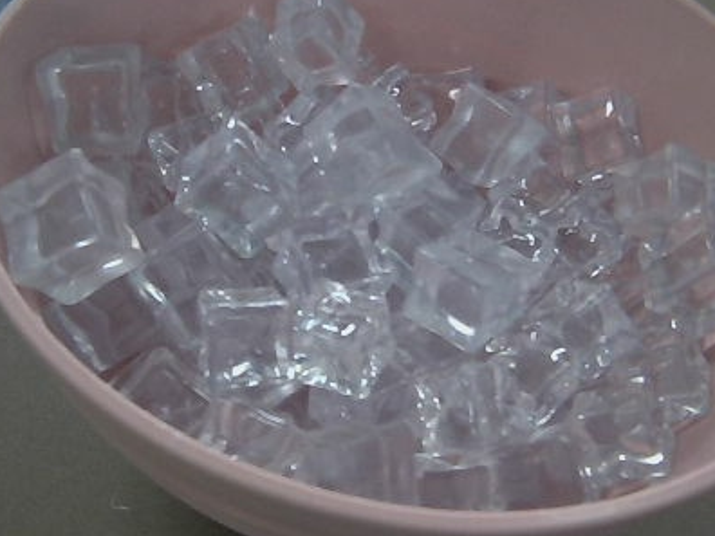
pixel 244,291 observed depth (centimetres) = 19.1
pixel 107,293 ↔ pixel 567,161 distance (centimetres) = 14.2
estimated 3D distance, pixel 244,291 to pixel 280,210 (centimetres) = 2.9
